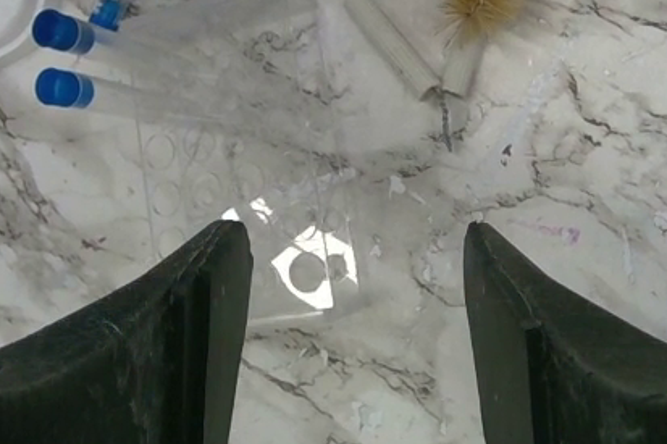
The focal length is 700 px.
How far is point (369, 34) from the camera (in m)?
0.285
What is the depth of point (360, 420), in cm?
28.2
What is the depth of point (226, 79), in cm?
31.1
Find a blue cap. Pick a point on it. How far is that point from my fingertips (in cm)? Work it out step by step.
Where the fingertips would meet: pixel (353, 238), depth ~ 14.9 cm
Blue cap: pixel (63, 87), depth ~ 23.4 cm
Ahead = object depth - fingertip depth = 23.4 - 14.9 = 8.5 cm
Right of the fingertips ~ -10.0 cm
Down from the fingertips ~ -4.0 cm
Distance = sqrt(ahead**2 + right**2 + down**2) = sqrt(8.5**2 + (-10.0)**2 + (-4.0)**2) = 13.7 cm
